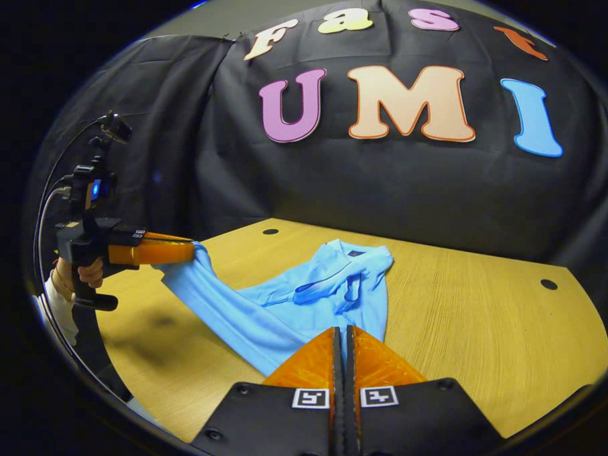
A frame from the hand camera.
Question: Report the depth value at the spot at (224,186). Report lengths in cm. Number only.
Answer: 89.6

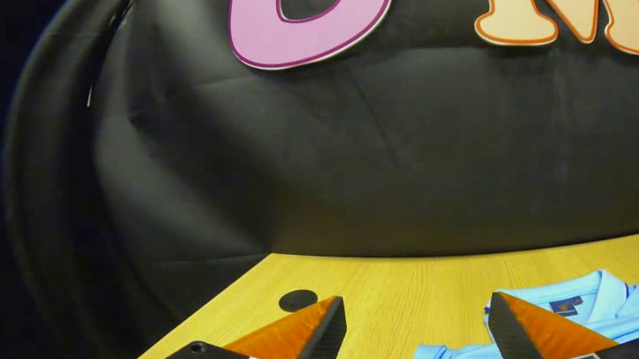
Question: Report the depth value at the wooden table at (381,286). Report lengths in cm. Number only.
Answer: 34.2

